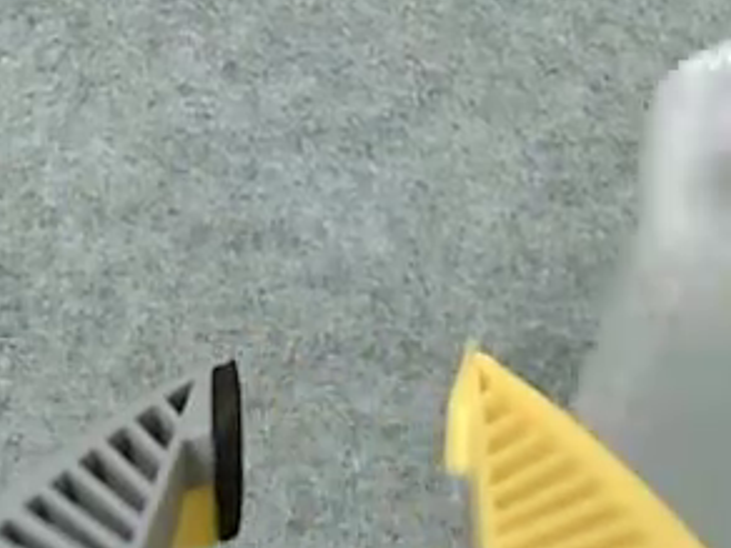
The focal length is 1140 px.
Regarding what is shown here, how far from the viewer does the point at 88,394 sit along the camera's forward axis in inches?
12.27

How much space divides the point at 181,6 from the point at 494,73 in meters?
0.105

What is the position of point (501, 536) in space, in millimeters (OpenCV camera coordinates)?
(12, 24, 107)

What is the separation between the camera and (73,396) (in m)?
0.311

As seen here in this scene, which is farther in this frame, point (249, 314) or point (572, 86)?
point (572, 86)

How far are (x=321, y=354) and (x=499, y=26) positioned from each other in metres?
0.133

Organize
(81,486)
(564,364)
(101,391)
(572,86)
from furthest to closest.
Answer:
(572,86) > (564,364) > (101,391) > (81,486)

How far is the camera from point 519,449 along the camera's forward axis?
0.121m

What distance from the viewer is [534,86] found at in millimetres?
376

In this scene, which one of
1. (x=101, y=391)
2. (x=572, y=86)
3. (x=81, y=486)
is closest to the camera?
(x=81, y=486)

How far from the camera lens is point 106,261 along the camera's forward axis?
0.327 m

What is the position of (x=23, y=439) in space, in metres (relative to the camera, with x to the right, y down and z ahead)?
(-0.092, 0.045, 0.304)

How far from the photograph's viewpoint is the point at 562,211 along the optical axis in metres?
0.360

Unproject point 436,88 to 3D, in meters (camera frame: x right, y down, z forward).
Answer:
(0.023, -0.060, 0.369)

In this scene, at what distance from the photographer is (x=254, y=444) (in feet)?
1.035

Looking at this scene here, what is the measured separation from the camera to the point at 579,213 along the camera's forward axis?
0.361 meters

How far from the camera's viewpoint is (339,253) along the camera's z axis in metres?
0.341

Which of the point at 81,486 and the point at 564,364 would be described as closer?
the point at 81,486

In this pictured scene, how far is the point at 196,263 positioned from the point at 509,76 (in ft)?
0.406

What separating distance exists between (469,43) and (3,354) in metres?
0.180

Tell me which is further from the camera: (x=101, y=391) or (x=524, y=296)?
(x=524, y=296)

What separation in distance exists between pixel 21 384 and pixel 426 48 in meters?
0.169

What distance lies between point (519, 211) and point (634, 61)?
74 mm
